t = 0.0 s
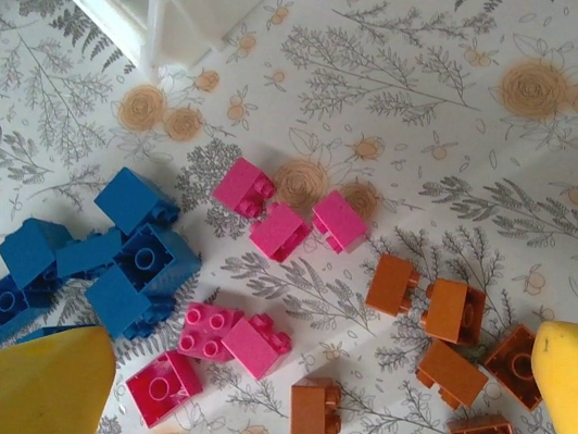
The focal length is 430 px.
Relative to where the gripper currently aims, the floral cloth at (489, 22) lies 4.9 inches to the right and 1.9 inches up.
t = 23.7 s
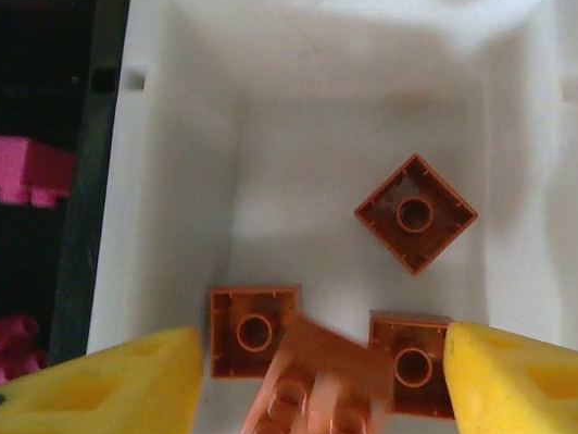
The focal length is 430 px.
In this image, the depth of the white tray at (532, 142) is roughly 4.4 inches.
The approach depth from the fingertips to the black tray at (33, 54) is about 3.8 inches.
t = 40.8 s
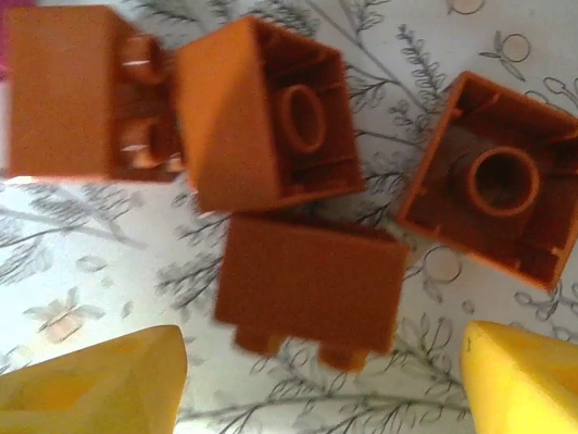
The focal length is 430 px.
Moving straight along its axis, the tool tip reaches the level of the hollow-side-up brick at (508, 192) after 0.3 inches.
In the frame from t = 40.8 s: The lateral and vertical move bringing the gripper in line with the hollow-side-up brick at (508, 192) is 1.5 inches to the right and 1.3 inches up.
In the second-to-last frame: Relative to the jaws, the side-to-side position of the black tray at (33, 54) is 4.3 inches to the left.
